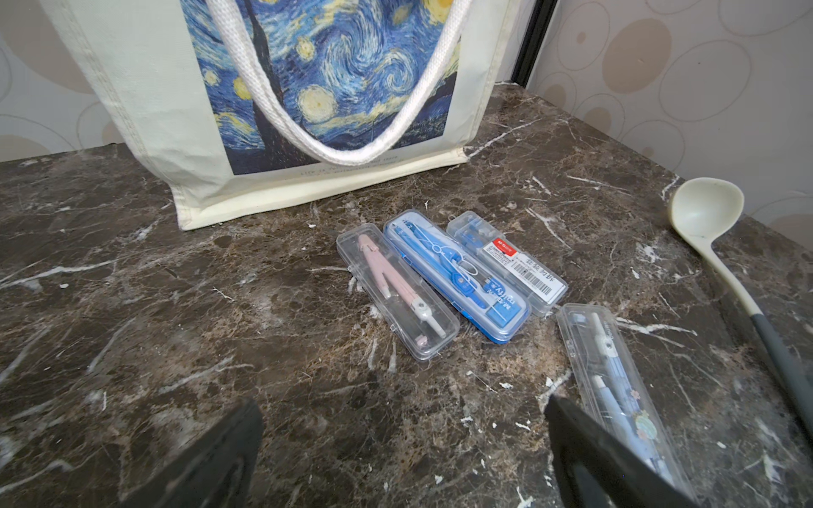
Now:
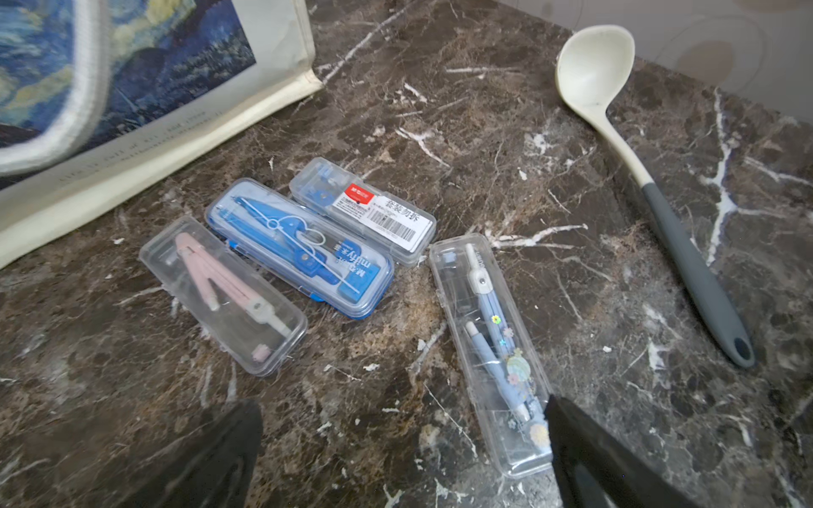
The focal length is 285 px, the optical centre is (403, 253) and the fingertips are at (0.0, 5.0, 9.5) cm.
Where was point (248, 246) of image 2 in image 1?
[414, 259]
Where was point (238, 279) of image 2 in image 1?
[405, 280]
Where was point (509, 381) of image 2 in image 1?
[638, 435]
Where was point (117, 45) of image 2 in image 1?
[389, 106]
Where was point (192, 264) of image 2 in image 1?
[371, 259]
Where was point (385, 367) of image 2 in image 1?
[518, 390]
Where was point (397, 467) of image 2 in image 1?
[529, 476]
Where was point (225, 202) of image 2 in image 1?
[398, 222]
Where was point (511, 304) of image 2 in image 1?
[634, 373]
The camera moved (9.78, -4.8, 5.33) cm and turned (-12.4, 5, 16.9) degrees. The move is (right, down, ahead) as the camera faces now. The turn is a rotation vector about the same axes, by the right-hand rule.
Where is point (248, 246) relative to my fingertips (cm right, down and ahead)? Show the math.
Match in image 1: (414, 259)
Lens distortion: small
Without the rotation = (414, 259) rotated by (12.4, -5, -16.9) degrees = (381, 198)
Disparity in x = 381 - 248 = 133 px
Pixels from centre = 381 - 403 = -22 px
Depth = (focal length · move right - pixels from centre · move ahead) / disparity = (285 · 9.78 - (-22) · 5.33) / 133 = (2787.3 - (-117.26)) / 133 = 2904.56 / 133 = 21.8 cm
Right of the camera = (x - centre x) · depth / focal length = (248 - 403) · 21.8 / 285 = -11.9 cm
Down from the camera = (y - centre y) · depth / focal length = (246 - 253) · 21.8 / 285 = -0.5 cm
From the fingertips = (right, down, depth) - fingertips = (-11.9, -0.5, 21.8) - (0.0, 5.0, 9.5) = (-11.9, -5.5, 12.3) cm
Would closing now pinch that exact spot? no
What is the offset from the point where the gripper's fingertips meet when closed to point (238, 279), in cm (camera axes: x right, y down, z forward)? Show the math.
Match in image 1: (405, 280)
Lens distortion: small
Without the rotation = (405, 280) rotated by (12.4, -5, -16.9) degrees = (379, 221)
Disparity in x = 379 - 238 = 141 px
Pixels from centre = 379 - 403 = -24 px
Depth = (focal length · move right - pixels from centre · move ahead) / disparity = (285 · 9.78 - (-24) · 5.33) / 141 = (2787.3 - (-127.92)) / 141 = 2915.22 / 141 = 20.7 cm
Right of the camera = (x - centre x) · depth / focal length = (238 - 403) · 20.7 / 285 = -12.0 cm
Down from the camera = (y - centre y) · depth / focal length = (279 - 253) · 20.7 / 285 = 1.9 cm
From the fingertips = (right, down, depth) - fingertips = (-12.0, 1.9, 20.7) - (0.0, 5.0, 9.5) = (-12.0, -3.1, 11.2) cm
Would closing now pinch that exact spot? no
